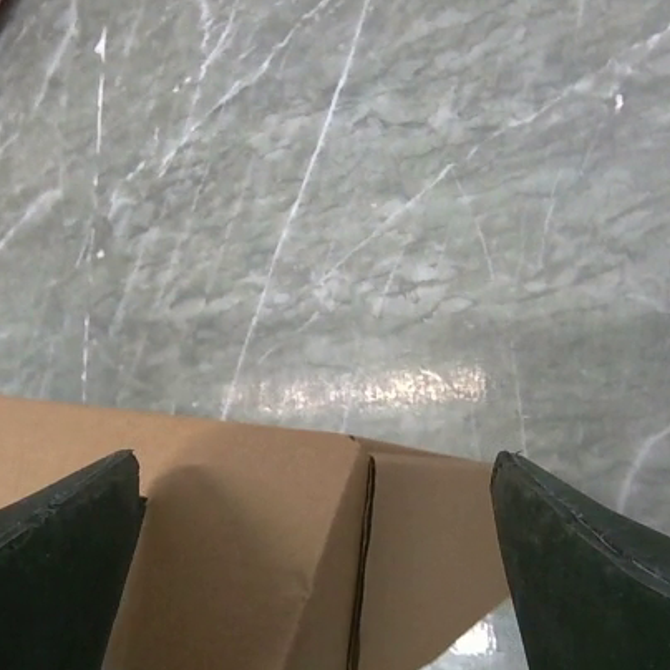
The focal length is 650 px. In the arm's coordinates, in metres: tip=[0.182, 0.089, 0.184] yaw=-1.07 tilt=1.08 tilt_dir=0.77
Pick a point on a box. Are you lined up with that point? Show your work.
Box: at (312, 566)
Going straight down, the gripper lands at: (314, 468)
Offset right in the image ≈ 0.004 m
Offset up in the image ≈ -0.020 m
Image right, in the arm's axes = (cos(yaw), sin(yaw)) = (cos(-1.07), sin(-1.07)) = (0.480, -0.877)
Image up, in the arm's axes = (-sin(yaw), cos(yaw)) = (0.877, 0.480)
Move = offset right × image right + offset up × image up = 0.004 × (0.480, -0.877) + (-0.020) × (0.877, 0.480) = (-0.016, -0.013) m
Target = tip + move = (0.182, 0.089) + (-0.016, -0.013) = (0.166, 0.076) m
Length of the move = √((-0.016)² + (-0.013)²) = 0.021 m
Lined up (within 0.02 m)? 0.021 ≥ 0.02, so no
